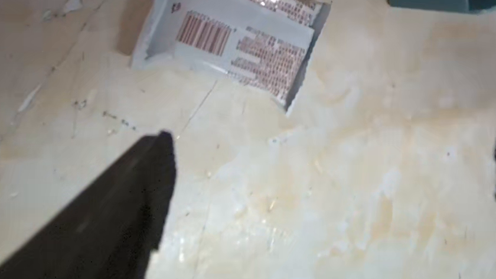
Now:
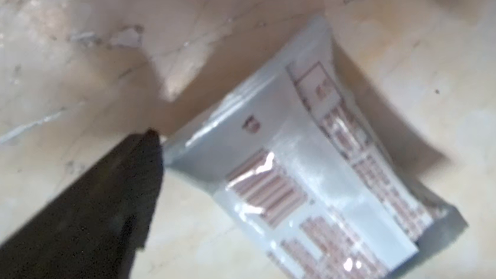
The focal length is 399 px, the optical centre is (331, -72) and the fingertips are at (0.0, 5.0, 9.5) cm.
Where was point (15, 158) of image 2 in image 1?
[37, 117]
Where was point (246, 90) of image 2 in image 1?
out of view
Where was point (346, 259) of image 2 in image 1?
[275, 55]
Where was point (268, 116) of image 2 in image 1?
out of view
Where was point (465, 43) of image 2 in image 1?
out of view
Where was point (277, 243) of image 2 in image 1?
[228, 64]
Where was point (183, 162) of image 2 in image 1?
[147, 53]
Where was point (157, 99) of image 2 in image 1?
[113, 33]
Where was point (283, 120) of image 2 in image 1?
out of view
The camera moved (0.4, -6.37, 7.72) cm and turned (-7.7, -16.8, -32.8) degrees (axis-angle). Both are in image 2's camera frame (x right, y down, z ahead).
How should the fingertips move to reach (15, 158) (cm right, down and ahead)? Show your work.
Same point in image 1: (37, 117)
Lens distortion: small
Without the rotation = (37, 117) rotated by (7.7, 16.8, 32.8) degrees = (160, -90)
Shift in y = -90 − 158 = -248 px
Pixels from centre = -90 − (-72) = -18 px
Depth = (focal length × move down − pixels from centre × move ahead) / shift = (399 × (-6.37) − (-18) × 7.72) / (-248) = (-2541.63 − (-138.96)) / (-248) = -2402.67 / (-248) = 9.7 cm
Right of the camera ≈ -7.7 cm
Down from the camera ≈ 5.2 cm
Offset = (right, down, depth) − fingertips = (-7.7, 5.2, 9.7) − (0.0, 5.0, 9.5) = (-7.7, 0.2, 0.2) cm
If I closed now, would that point be between the fingertips? no
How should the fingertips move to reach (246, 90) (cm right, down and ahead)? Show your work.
Same point in image 1: out of view, so can't triangulate
Depth ≈ 10.7 cm
Right of the camera ≈ -2.3 cm
Down from the camera ≈ 4.1 cm
Offset = (right, down, depth) − fingertips = (-2.3, 4.1, 10.7) − (0.0, 5.0, 9.5) = (-2.3, -0.9, 1.2) cm
If I closed now, would that point be between the fingertips? maybe
